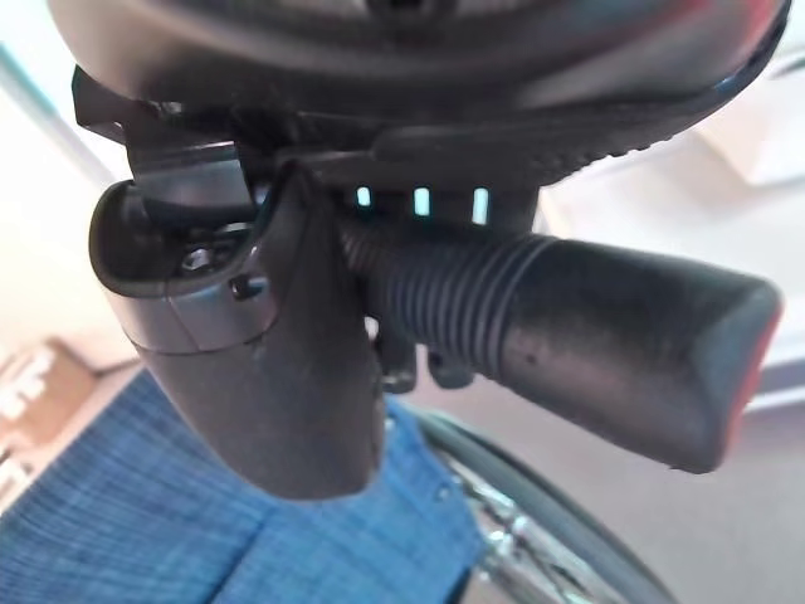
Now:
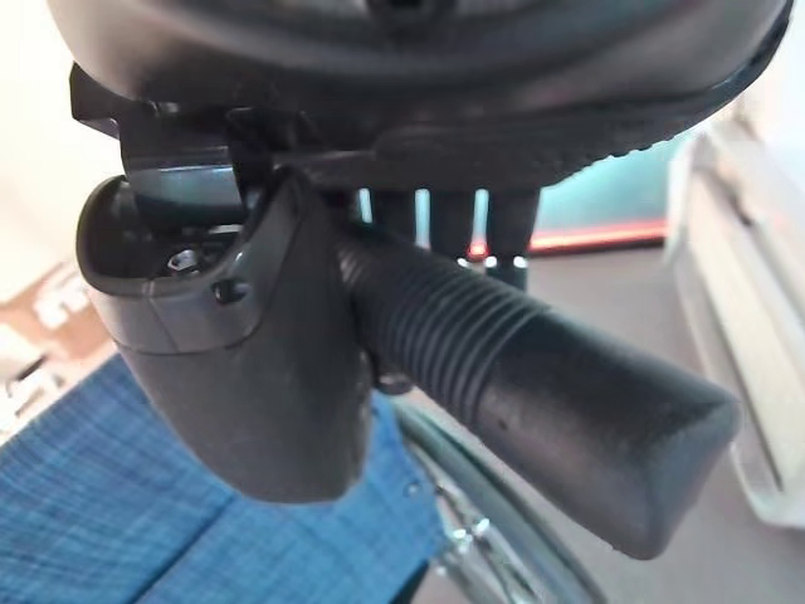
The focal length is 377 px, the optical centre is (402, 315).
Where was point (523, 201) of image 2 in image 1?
on the gripper
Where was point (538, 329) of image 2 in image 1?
on the gripper
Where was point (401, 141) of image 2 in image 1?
on the gripper
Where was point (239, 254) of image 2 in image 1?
moved
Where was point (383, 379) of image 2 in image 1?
on the gripper
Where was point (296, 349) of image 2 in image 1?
on the gripper
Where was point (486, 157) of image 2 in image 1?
on the gripper
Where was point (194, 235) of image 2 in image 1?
on the gripper
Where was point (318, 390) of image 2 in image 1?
on the gripper
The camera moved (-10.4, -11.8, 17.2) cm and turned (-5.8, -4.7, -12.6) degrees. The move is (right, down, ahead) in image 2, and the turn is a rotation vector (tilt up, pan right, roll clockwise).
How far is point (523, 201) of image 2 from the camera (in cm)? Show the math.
Same point in image 1: it moves with the camera, so can't triangulate
Depth ≈ 10.8 cm
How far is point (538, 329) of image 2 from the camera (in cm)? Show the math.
Same point in image 1: it moves with the camera, so can't triangulate
Depth ≈ 6.8 cm
